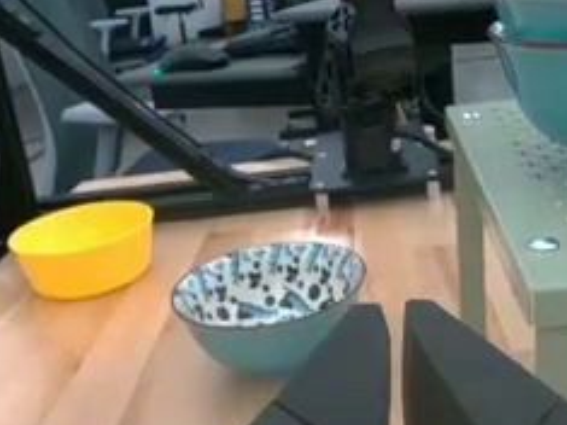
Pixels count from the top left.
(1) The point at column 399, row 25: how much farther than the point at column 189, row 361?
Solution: 18.5 centimetres
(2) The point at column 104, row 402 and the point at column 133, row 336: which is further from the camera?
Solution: The point at column 133, row 336
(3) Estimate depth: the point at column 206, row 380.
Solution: 49.0 centimetres
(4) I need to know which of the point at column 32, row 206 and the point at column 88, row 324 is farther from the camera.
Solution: The point at column 32, row 206
